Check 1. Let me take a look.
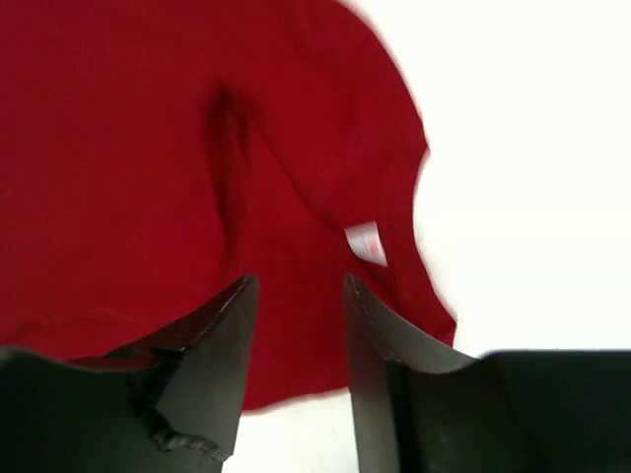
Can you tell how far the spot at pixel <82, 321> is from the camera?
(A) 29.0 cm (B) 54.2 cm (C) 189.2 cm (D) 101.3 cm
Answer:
(A) 29.0 cm
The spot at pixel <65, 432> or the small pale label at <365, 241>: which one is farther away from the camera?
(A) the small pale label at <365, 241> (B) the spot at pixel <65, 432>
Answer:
(A) the small pale label at <365, 241>
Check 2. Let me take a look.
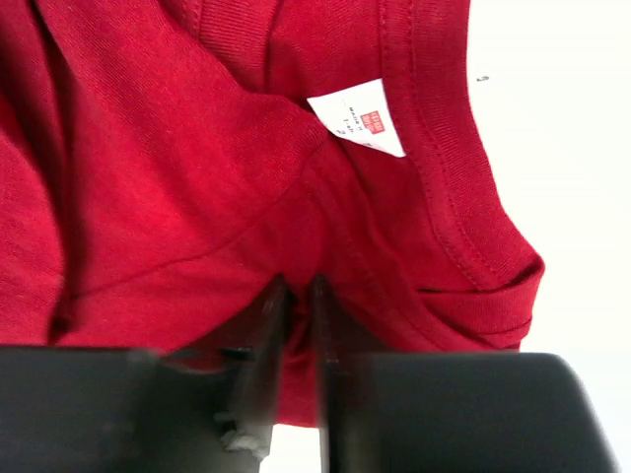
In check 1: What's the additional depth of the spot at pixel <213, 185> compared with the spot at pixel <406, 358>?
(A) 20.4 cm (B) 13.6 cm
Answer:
(A) 20.4 cm
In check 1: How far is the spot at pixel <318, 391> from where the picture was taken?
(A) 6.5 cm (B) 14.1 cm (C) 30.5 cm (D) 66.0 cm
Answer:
(C) 30.5 cm
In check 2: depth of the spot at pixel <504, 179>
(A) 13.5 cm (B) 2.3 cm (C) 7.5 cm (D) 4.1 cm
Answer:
(A) 13.5 cm
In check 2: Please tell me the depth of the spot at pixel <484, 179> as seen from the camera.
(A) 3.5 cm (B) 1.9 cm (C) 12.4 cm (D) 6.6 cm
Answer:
(C) 12.4 cm
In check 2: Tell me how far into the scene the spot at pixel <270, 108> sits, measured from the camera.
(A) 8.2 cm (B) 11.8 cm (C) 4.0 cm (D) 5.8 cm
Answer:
(B) 11.8 cm
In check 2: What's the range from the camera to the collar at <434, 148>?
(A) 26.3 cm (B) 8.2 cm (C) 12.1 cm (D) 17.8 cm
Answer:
(C) 12.1 cm
